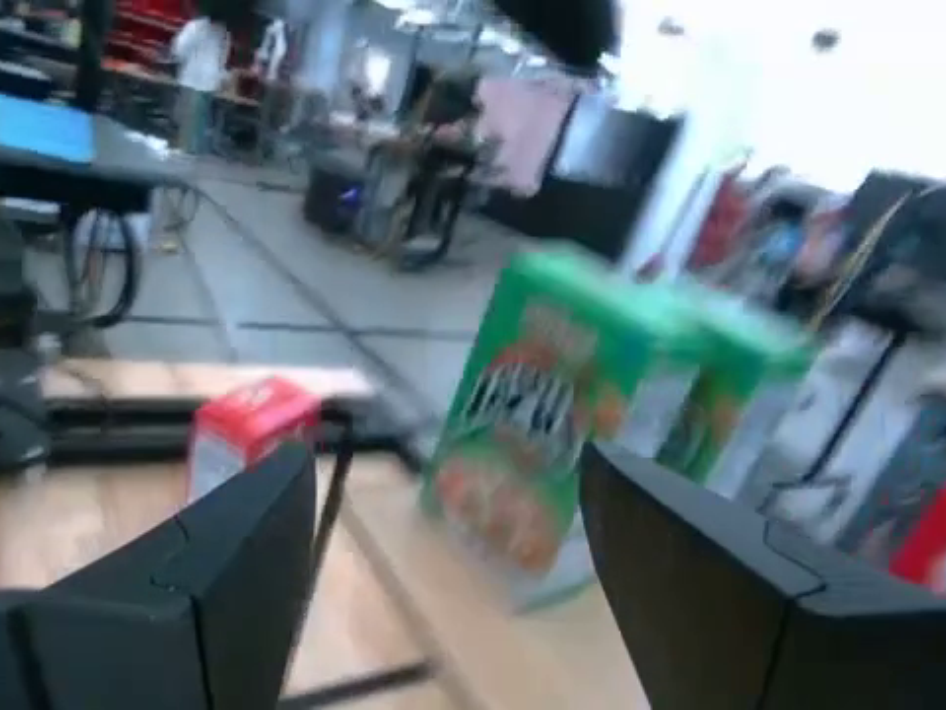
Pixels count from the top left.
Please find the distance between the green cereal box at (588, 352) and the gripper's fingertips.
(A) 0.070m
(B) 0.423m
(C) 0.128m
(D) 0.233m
C
